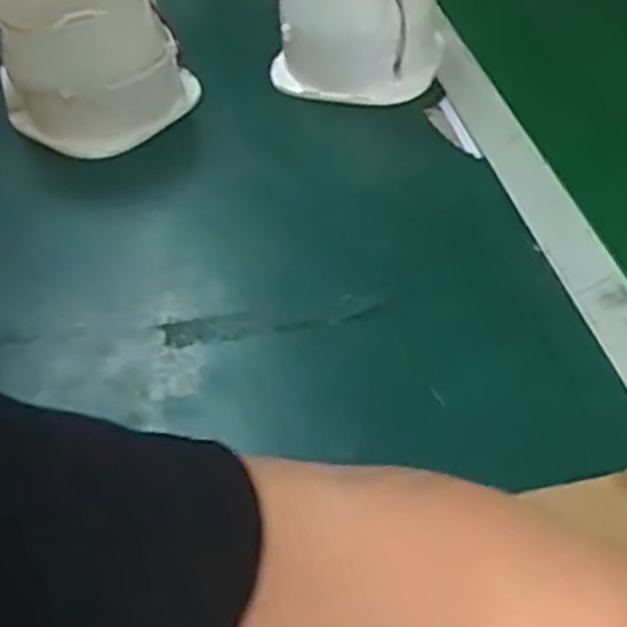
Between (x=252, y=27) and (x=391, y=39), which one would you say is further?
(x=252, y=27)

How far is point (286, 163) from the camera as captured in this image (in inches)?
27.66

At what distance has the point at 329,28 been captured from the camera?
735mm

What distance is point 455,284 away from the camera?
23.03 inches

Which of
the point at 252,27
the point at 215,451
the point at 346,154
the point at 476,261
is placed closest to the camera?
the point at 215,451

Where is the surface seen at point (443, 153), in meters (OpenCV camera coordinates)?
(0.097, -0.120, 0.673)

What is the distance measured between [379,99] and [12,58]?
29.9 cm

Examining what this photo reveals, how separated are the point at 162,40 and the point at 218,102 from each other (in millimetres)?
72

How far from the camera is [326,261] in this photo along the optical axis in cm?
58.9

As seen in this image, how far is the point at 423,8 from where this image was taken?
0.717 m

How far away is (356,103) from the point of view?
0.747 meters

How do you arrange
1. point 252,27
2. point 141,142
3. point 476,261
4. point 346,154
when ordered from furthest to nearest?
point 252,27 → point 141,142 → point 346,154 → point 476,261

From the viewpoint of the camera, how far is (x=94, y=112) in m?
0.736

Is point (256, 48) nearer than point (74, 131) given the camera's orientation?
No

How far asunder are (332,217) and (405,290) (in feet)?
0.291

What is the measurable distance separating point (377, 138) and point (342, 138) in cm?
2.8

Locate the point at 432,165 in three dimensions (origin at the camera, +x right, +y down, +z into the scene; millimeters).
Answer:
(86, -107, 652)

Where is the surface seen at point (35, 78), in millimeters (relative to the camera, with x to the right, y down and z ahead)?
(-224, -190, 722)

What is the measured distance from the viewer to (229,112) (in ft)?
2.543

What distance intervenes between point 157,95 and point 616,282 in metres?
0.396

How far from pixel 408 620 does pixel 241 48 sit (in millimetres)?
825

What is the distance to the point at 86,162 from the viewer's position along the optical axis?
736 mm

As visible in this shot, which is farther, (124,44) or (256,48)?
(256,48)
